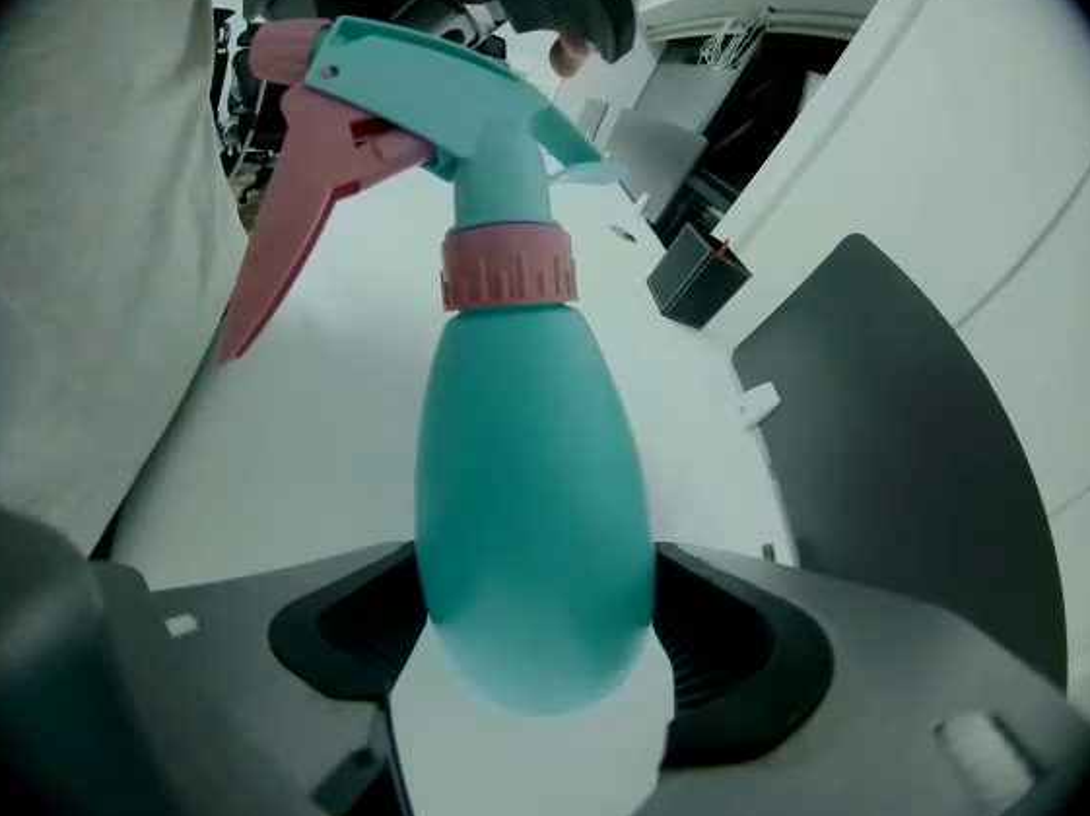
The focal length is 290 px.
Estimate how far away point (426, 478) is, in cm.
7.9
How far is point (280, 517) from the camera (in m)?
0.136
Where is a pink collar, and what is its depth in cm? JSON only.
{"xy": [506, 267], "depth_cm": 6.7}
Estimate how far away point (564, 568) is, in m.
0.068
